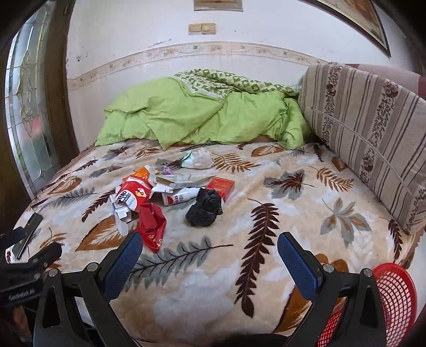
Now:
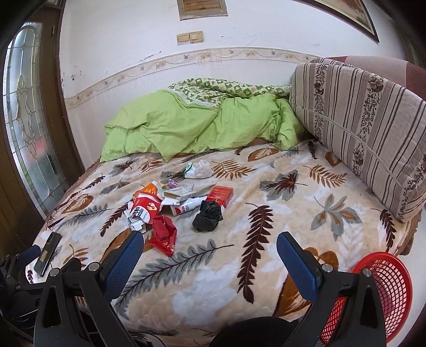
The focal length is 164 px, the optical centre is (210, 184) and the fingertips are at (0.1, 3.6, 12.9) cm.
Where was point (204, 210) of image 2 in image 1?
[201, 200]
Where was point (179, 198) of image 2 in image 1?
[172, 186]
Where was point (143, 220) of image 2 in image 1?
[128, 207]
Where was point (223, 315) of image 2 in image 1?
[215, 329]
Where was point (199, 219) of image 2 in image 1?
[194, 210]
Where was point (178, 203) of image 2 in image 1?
[171, 191]
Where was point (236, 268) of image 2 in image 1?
[235, 274]
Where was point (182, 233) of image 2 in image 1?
[173, 226]
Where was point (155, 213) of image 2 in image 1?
[144, 200]
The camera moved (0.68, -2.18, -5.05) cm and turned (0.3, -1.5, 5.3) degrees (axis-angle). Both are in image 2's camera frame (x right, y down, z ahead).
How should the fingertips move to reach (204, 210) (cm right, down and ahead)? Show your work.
Match in image 1: (201, 200)
Lens distortion: too large to triangulate
Depth by eye ≈ 30.4 cm
Right of the camera = (x - centre x) × depth / focal length = (204 - 210) × 30.4 / 164 = -1.1 cm
Down from the camera = (y - centre y) × depth / focal length = (210 - 184) × 30.4 / 164 = 4.8 cm
From the fingertips = (right, down, depth) - fingertips = (-1.1, 4.8, 30.4) - (0.1, 3.6, 12.9) = (-1.2, 1.2, 17.5) cm
Between the fingers? no
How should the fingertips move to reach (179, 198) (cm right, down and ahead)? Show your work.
Match in image 1: (172, 186)
Lens distortion: small
Corrected for the turn = (172, 186) rotated by (-0.3, 1.5, -5.3) degrees = (177, 190)
Shift in y = 190 - 198 = -8 px, too small to triangulate
Depth by eye ≈ 36.1 cm
Right of the camera ≈ -7.0 cm
Down from the camera ≈ 3.3 cm
From the fingertips = (right, down, depth) - fingertips = (-7.0, 3.3, 36.1) - (0.1, 3.6, 12.9) = (-7.1, -0.3, 23.2) cm
Between the fingers? no
